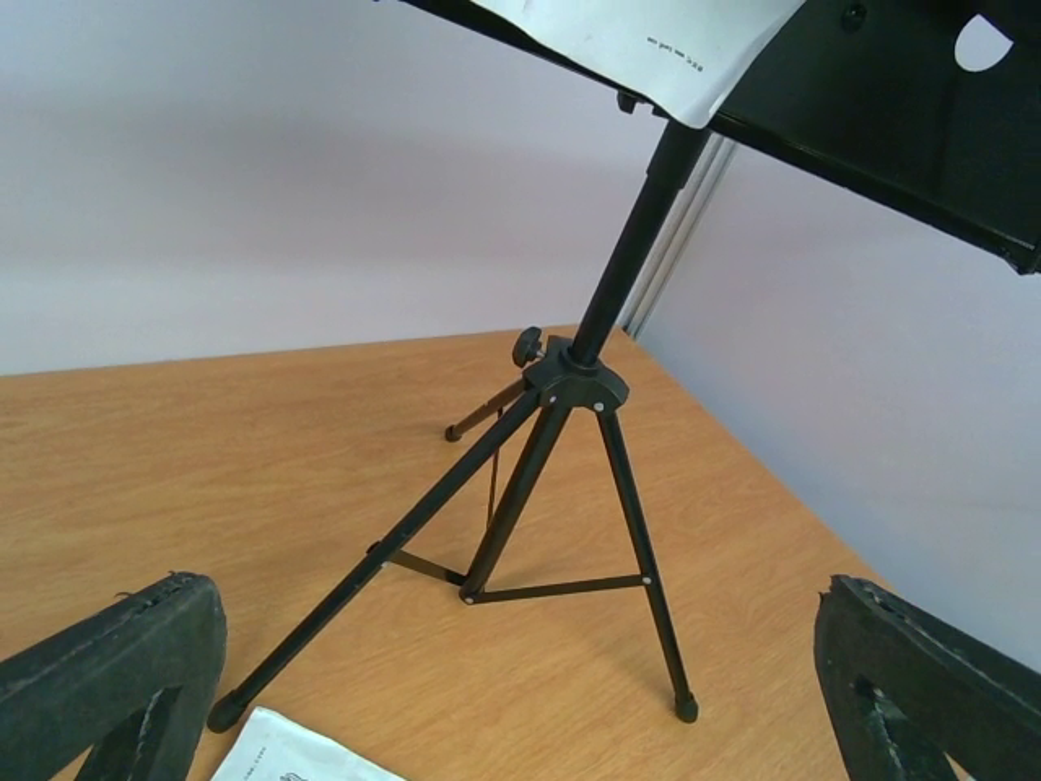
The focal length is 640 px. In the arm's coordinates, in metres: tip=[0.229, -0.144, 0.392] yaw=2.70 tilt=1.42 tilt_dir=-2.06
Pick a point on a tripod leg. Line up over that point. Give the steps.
Tripod leg: at (609, 422)
Going straight down, the gripper lands: below the picture
Error right in the picture: about 0.100 m
Error up in the picture: about 0.247 m
Picture right, in the arm's axes = (cos(yaw), sin(yaw)) = (cos(2.70), sin(2.70)) = (-0.904, 0.427)
Picture up, in the arm's axes = (-sin(yaw), cos(yaw)) = (-0.427, -0.904)
Move = error right * picture right + error up * picture up = 0.100 * (-0.904, 0.427) + 0.247 * (-0.427, -0.904) = (-0.196, -0.181) m
Goal = tip + move = (0.229, -0.144) + (-0.196, -0.181) = (0.033, -0.325) m
Distance to move = sqrt((-0.196)^2 + (-0.181)^2) = 0.267 m
Already lined up (within 0.02 m)? 0.267 >= 0.02, so no
